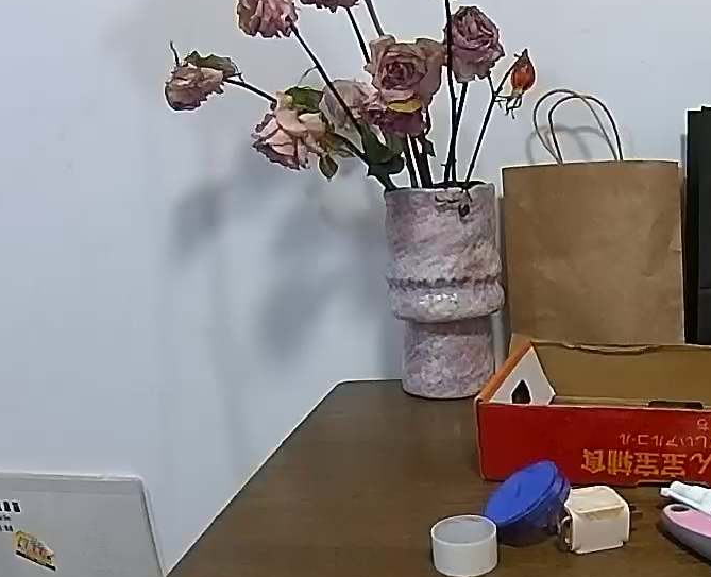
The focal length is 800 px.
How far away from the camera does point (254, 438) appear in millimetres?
1075

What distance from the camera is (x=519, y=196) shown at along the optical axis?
0.894 meters

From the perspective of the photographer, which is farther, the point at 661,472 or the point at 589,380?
the point at 589,380

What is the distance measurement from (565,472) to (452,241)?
0.307 m

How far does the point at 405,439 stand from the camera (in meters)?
0.762

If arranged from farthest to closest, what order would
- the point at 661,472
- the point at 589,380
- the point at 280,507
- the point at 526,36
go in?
the point at 526,36, the point at 589,380, the point at 280,507, the point at 661,472

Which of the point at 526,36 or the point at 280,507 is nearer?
the point at 280,507

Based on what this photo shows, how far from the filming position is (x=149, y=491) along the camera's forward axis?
1141 mm

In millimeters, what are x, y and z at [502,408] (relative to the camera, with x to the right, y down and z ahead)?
(116, 95, 618)

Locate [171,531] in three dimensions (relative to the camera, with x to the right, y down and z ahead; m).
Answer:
(-0.289, 0.353, 1.144)

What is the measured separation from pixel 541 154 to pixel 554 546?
53.0 centimetres

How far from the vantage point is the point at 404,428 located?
2.596 ft

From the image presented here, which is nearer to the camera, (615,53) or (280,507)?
(280,507)

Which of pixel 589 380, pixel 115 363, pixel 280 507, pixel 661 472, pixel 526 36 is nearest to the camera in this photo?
pixel 661 472

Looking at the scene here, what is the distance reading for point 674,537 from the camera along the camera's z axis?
1.605ft

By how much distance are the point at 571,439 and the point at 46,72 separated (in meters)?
0.903

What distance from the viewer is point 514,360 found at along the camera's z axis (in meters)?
0.757

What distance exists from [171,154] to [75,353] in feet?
1.074

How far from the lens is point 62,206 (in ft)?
3.609

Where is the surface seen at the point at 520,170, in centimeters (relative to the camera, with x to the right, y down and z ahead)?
(18.4, -13.7, 89.1)

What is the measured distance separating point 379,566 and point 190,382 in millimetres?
628

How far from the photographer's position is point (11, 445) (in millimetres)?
1201

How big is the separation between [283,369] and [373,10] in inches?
18.53
